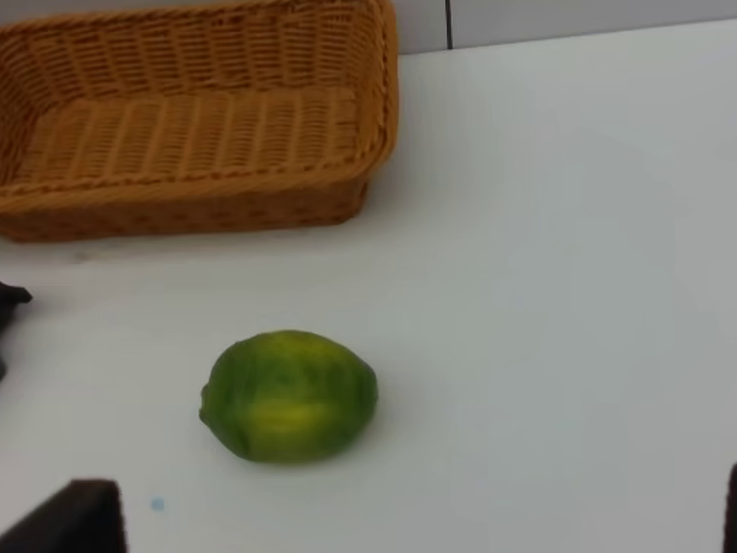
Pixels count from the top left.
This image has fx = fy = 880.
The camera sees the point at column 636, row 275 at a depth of 0.492 metres.
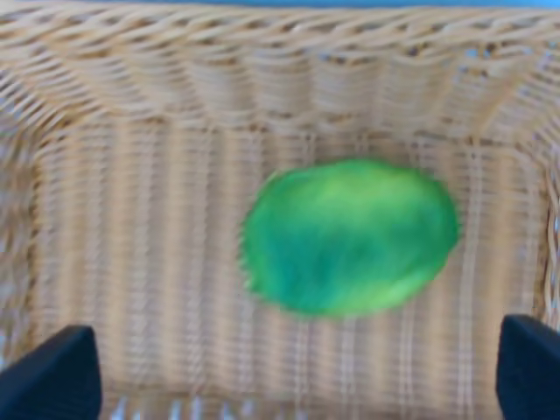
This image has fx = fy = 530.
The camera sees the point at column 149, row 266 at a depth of 0.252 metres.
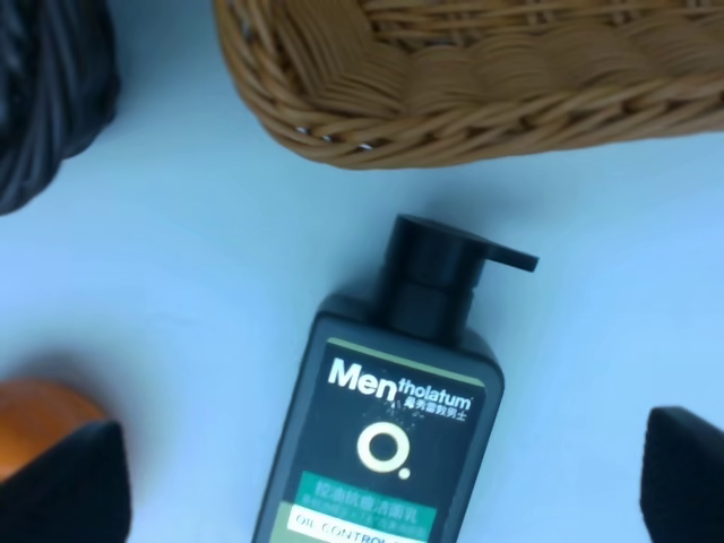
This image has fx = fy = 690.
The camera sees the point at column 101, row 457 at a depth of 0.109 metres.
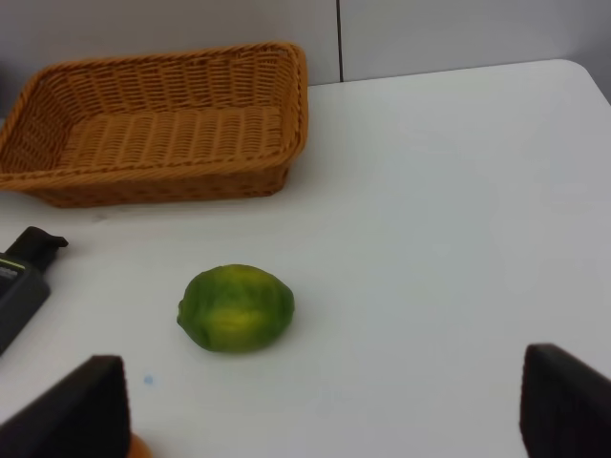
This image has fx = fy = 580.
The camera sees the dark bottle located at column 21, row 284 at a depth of 0.459 metres.
